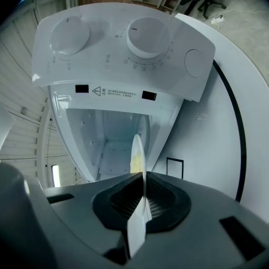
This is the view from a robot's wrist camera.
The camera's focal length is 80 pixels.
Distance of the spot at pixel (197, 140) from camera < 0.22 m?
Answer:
Yep
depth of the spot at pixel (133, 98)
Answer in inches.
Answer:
4.6 in
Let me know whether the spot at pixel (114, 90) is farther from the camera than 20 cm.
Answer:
Nope
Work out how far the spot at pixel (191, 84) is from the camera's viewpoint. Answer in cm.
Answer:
7.7 cm
